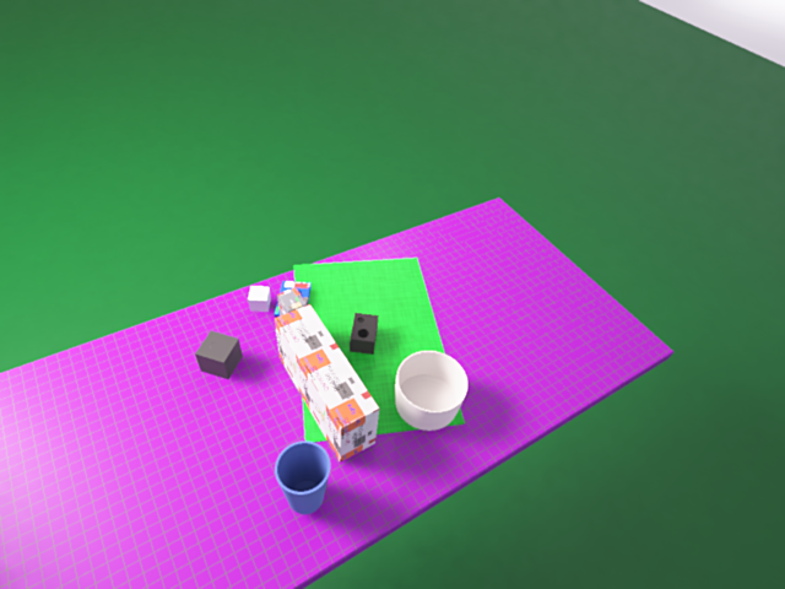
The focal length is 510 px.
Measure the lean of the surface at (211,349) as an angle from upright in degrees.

about 90 deg

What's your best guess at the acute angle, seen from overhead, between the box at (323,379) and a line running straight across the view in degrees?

about 58 deg

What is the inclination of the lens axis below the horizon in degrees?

about 48 deg

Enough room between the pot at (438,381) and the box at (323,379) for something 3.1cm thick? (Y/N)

Y

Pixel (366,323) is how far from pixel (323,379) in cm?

about 18.8cm

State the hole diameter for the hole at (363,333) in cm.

about 2.0cm

